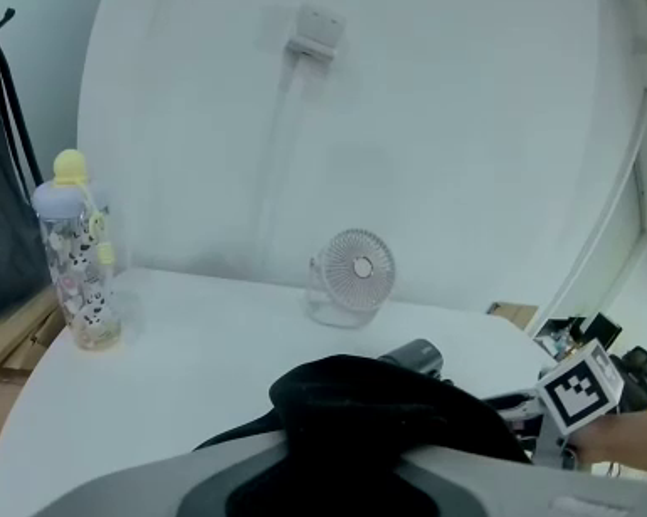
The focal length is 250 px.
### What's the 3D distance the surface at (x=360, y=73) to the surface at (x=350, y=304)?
Roughly 46.1 cm.

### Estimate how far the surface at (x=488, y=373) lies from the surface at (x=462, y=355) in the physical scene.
Roughly 7.2 cm.

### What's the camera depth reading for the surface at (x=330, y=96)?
Roughly 47.6 cm.

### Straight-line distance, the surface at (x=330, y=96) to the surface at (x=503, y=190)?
Roughly 62.6 cm.

